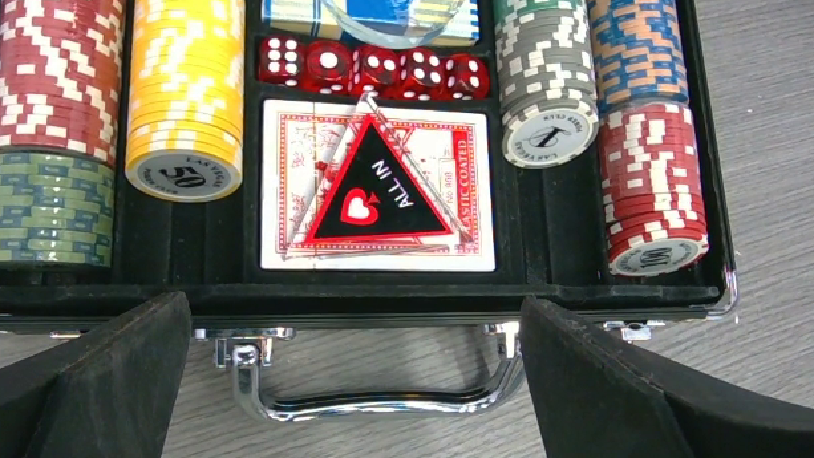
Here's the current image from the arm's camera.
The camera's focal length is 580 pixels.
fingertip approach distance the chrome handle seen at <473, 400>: 18 millimeters
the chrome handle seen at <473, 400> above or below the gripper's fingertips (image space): below
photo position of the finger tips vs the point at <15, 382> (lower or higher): higher
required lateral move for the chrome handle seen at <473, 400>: right
